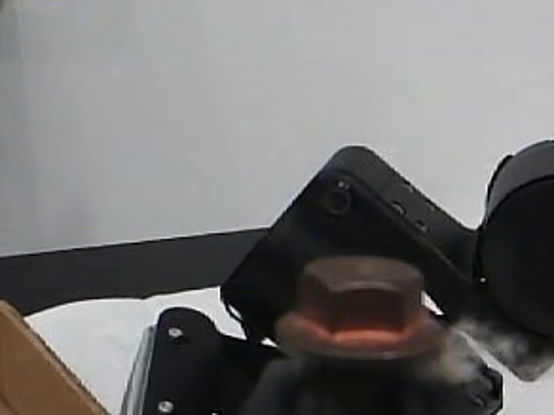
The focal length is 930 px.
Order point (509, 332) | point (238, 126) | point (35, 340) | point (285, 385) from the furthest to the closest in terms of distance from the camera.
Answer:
point (238, 126), point (35, 340), point (509, 332), point (285, 385)

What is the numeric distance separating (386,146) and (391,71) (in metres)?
0.073

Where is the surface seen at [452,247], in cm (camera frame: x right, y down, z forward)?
(6.4, 1.5, 34.1)

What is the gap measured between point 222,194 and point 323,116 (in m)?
0.183

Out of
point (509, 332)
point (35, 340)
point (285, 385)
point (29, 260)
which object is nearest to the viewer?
point (285, 385)

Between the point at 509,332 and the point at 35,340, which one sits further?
the point at 35,340

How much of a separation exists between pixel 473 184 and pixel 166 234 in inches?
17.60

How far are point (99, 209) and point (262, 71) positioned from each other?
1.184ft

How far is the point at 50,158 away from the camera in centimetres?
131.7

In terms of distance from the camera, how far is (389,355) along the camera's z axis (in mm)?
99

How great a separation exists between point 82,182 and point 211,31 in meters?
0.332

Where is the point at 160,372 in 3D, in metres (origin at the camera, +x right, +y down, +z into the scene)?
(-0.041, 0.058, 0.338)

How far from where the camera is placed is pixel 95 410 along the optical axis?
0.483 m

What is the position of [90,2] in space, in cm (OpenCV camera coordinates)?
(-24.0, -26.5, 121.8)

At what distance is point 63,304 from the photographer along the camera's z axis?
63.0cm

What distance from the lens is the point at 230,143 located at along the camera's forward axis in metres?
1.045

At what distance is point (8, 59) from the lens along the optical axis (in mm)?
1371

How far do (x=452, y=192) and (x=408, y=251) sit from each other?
52.0cm

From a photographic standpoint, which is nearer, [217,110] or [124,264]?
[124,264]

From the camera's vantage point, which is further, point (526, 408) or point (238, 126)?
point (238, 126)

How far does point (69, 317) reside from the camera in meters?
0.605

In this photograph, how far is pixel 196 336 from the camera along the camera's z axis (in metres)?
0.357

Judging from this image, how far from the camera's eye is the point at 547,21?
0.744 meters
